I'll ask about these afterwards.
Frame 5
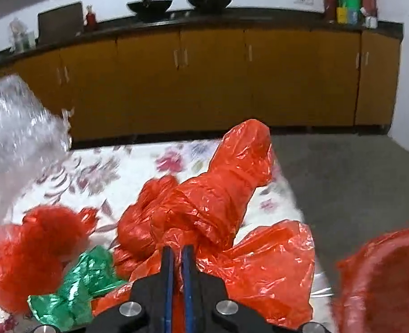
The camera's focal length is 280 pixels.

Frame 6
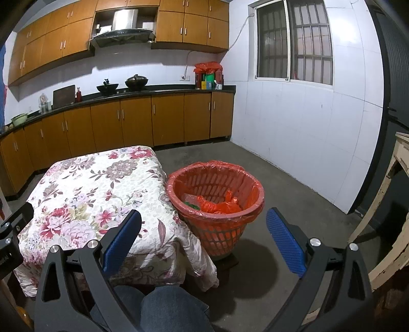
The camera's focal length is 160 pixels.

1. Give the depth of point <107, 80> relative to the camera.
From the look of it, point <107, 80> is 1.49 meters from the camera.
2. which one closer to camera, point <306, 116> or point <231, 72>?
Comparing point <306, 116> and point <231, 72>, the smaller distance from the camera belongs to point <306, 116>.
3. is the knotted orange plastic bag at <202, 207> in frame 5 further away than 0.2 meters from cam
No
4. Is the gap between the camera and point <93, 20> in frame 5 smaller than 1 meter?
No
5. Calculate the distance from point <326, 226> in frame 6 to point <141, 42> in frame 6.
The 3D distance between point <326, 226> in frame 6 and point <141, 42> in frame 6 comes to 3.00 meters.
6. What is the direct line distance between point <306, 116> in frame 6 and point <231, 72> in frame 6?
The straight-line distance between point <306, 116> in frame 6 and point <231, 72> in frame 6 is 1.38 meters.
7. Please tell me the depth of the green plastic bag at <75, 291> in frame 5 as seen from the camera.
From where the picture was taken, the green plastic bag at <75, 291> in frame 5 is about 0.20 meters away.
